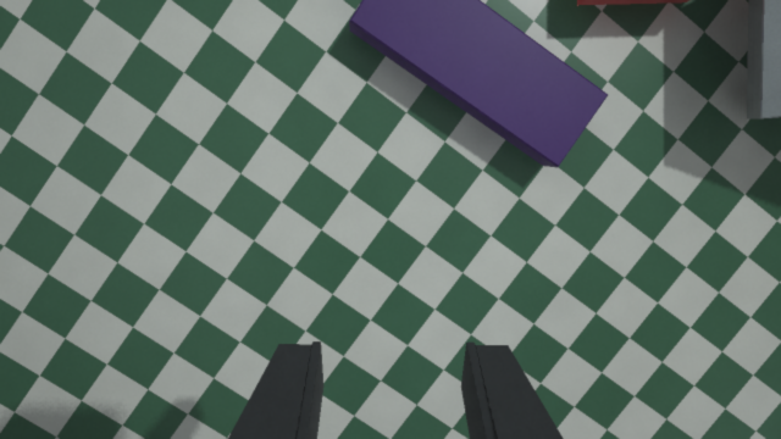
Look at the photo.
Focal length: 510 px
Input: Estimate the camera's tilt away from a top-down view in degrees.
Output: 9 deg
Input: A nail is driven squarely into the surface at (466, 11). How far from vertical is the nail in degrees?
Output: 0 deg
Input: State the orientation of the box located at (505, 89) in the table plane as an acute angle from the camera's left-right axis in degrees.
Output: 34 deg
